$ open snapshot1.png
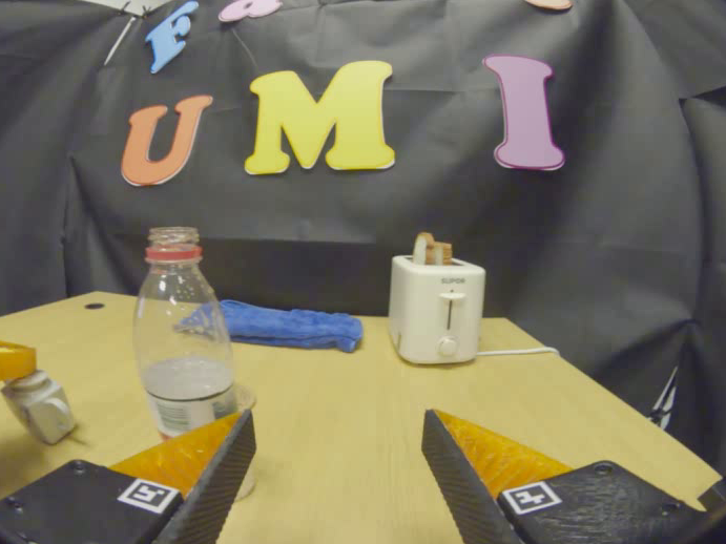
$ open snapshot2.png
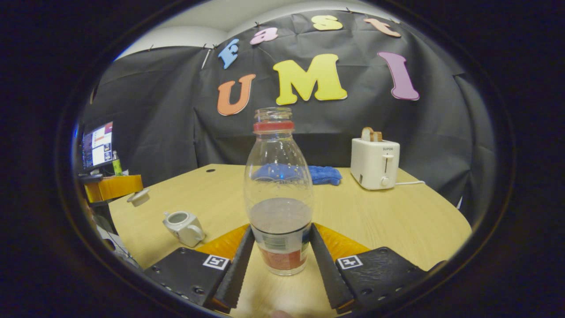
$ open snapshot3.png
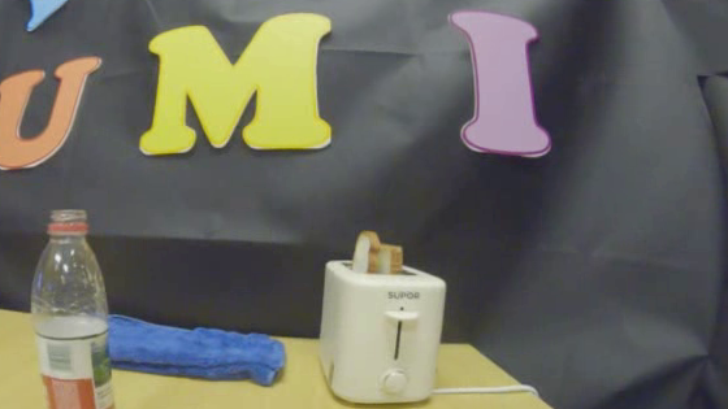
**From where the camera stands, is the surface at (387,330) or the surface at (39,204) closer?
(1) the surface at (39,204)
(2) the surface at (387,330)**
2

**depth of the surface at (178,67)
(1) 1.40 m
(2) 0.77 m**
2

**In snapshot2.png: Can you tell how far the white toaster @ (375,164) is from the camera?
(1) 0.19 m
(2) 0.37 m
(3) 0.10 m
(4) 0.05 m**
2

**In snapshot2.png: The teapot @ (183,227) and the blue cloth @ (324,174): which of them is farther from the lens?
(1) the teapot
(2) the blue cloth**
2

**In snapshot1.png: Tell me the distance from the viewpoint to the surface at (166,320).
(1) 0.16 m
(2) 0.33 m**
1

